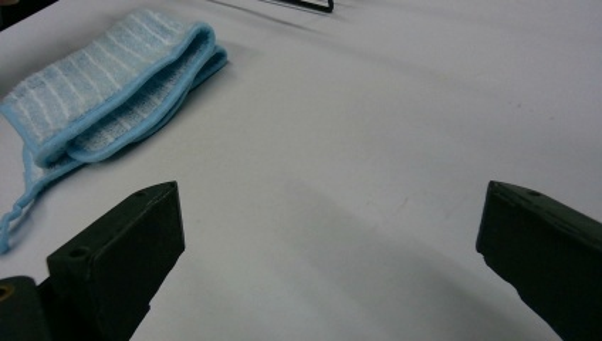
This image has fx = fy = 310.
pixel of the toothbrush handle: Not found.
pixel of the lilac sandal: Lilac sandal not found.
